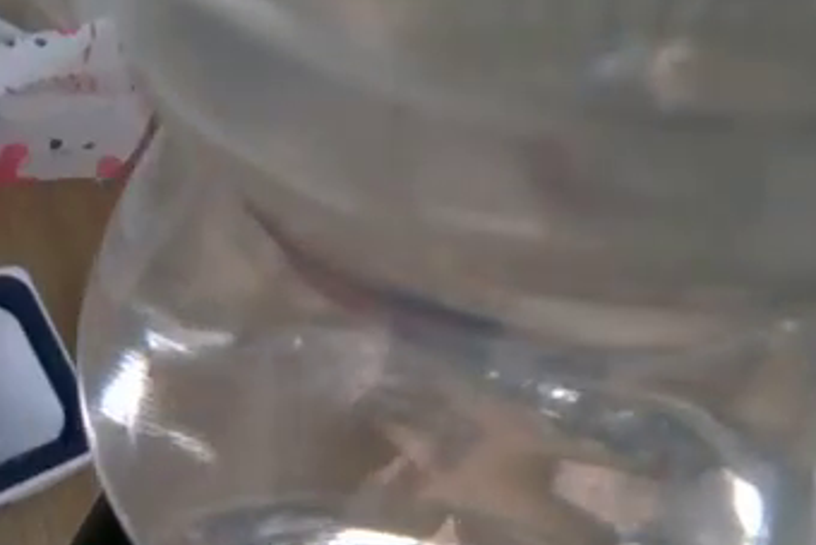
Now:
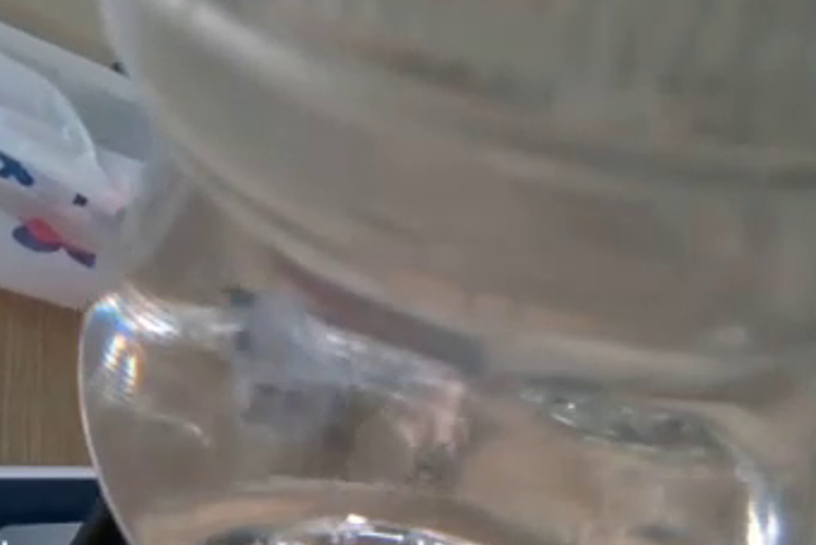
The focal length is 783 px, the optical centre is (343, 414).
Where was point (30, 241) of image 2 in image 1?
out of view
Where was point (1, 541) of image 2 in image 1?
out of view
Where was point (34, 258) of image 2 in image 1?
out of view
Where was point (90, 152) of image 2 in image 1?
out of view
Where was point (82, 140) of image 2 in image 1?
out of view
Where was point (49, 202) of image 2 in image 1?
out of view
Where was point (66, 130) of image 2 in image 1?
out of view
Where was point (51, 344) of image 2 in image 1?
out of view
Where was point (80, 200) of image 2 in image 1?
out of view
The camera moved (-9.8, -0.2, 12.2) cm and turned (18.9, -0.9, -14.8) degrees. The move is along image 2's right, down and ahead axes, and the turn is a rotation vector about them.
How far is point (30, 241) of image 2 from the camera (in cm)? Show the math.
Match in image 1: out of view, so can't triangulate
Estimated depth ≈ 23.5 cm
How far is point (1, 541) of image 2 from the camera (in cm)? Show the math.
Match in image 1: out of view, so can't triangulate
Estimated depth ≈ 18.0 cm
